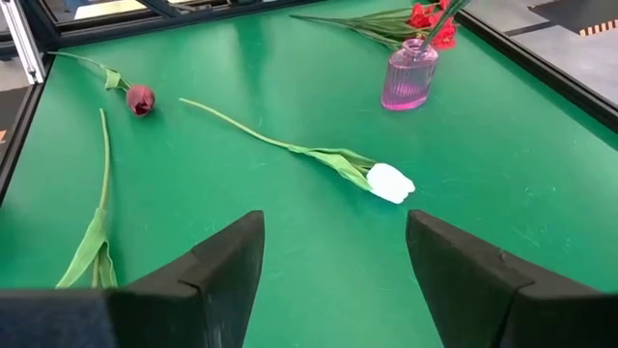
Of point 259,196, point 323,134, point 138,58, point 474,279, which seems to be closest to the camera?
point 474,279

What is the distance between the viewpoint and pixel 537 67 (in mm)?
473

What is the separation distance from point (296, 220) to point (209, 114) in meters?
0.217

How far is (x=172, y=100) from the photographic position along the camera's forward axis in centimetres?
46.8

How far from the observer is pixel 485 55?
51.7 cm

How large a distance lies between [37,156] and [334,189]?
0.386m

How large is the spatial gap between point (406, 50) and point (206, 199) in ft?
0.984

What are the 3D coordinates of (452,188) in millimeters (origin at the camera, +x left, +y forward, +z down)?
(-160, 346, 19)

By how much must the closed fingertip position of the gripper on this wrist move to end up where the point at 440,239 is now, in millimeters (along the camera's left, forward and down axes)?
(-25, -25, 0)

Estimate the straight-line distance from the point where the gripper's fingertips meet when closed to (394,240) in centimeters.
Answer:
22.0

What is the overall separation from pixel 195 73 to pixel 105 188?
0.238 meters

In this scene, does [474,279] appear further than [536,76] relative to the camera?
No

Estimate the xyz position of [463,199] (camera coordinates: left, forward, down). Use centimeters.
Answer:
(-16.7, 33.7, 3.0)

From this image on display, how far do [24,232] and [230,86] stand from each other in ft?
1.008

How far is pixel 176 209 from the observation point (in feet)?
1.124

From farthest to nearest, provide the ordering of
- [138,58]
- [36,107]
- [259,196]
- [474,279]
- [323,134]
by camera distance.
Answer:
1. [138,58]
2. [36,107]
3. [323,134]
4. [259,196]
5. [474,279]

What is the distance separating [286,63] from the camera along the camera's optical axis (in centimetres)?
51.8

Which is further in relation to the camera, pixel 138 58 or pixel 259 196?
pixel 138 58

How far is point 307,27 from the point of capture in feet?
1.960

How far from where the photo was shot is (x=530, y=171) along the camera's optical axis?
35.8 centimetres

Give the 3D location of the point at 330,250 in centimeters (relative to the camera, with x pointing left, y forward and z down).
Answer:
(-2.2, 30.5, 7.7)

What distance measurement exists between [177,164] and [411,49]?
321mm

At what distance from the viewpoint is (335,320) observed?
265 millimetres

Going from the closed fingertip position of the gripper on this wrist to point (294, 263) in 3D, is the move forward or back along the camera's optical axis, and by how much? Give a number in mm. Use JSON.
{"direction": "forward", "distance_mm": 189}

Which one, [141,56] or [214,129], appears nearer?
[214,129]

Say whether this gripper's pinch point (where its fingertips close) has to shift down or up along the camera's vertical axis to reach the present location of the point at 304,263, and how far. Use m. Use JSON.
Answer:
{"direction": "down", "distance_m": 0.068}

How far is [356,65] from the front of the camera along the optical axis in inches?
20.04
